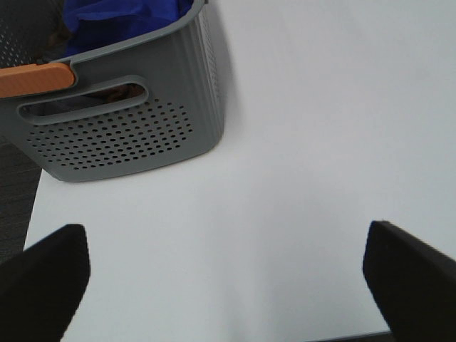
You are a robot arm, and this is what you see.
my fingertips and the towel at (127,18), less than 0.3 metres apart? No.
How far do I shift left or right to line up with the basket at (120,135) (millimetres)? Left: 109 millimetres.
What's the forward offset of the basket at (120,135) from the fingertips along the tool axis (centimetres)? 26 centimetres.
